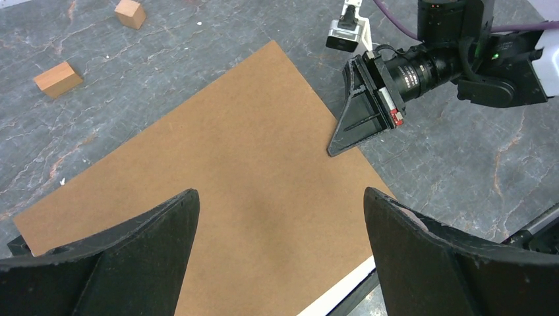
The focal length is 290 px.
Along the gripper's pointing direction, the brown cardboard backing sheet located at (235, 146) lies ahead of the fingertips by 0.168 meters.
In the photo, the small tan cube located at (58, 79) is found to the left of the gripper.
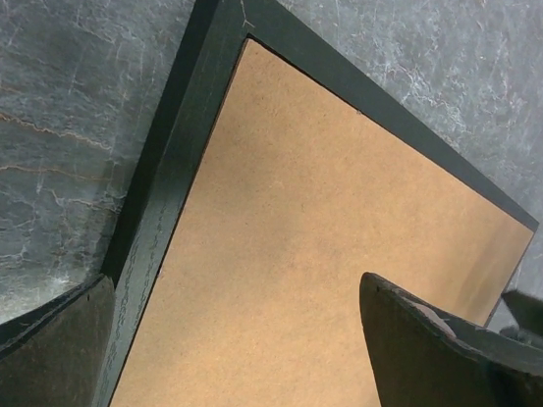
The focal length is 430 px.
Along the gripper's pointing direction, the plain tan backing board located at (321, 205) lies ahead of the fingertips by 0.067 meters.
In the photo, the plain tan backing board is found to the right of the gripper.
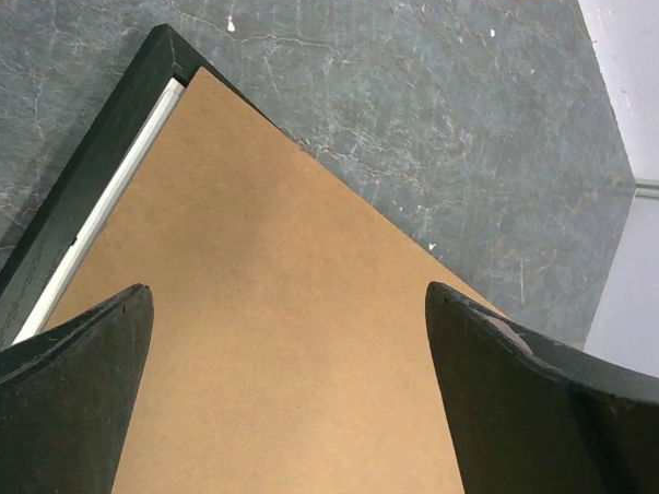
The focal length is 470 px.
Along the gripper's pointing direction, the brown cardboard backing sheet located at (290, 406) lies ahead of the fingertips by 0.029 meters.
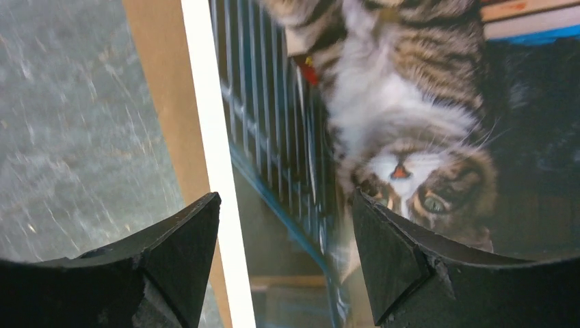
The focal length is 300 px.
Along the gripper's pointing direction, the brown cardboard backing sheet located at (154, 16) lies ahead of the fingertips by 0.105 meters.
